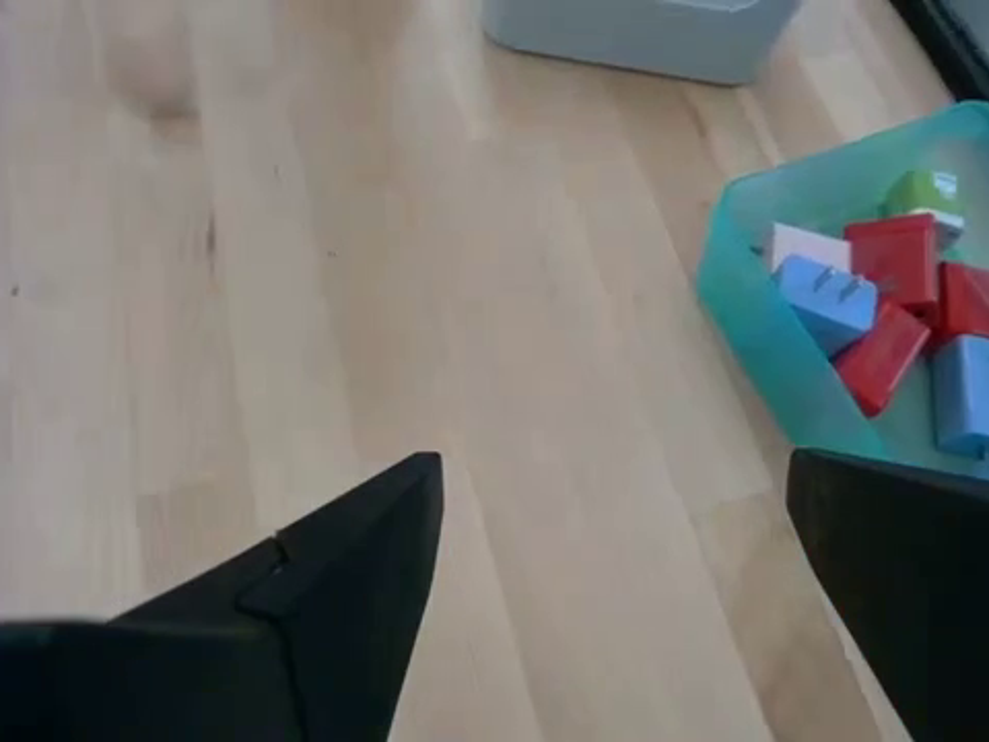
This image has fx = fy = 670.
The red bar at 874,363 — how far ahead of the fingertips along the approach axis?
7.6 in or so.
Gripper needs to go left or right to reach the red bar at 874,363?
Right, as far as I can tell.
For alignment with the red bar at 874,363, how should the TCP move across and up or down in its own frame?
It's 5.2 in to the right and 2.0 in down in the gripper's frame.
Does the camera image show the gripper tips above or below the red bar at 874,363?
In the camera image, the gripper tips are below the red bar at 874,363.
